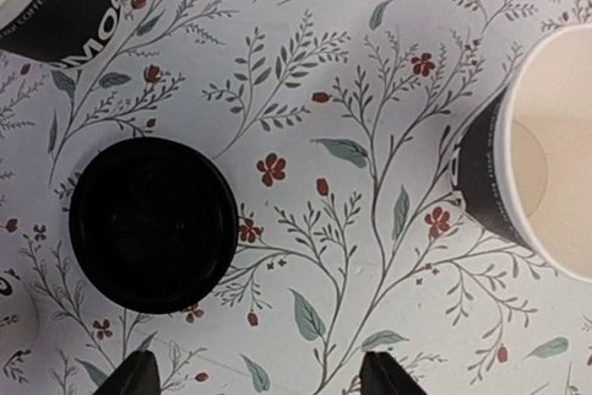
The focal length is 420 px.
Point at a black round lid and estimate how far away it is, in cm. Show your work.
Pixel: (155, 210)
Endpoints: (153, 139), (153, 313)
Size in the image = 313 − 139 = 174 px
Physical size ≈ 8.9 cm
Distance = focal length × physical size ÷ size in the image = 420 × 8.9 ÷ 174 = 21.5 cm
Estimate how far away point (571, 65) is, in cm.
12.0
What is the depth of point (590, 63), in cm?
11.5
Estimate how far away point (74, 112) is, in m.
0.25
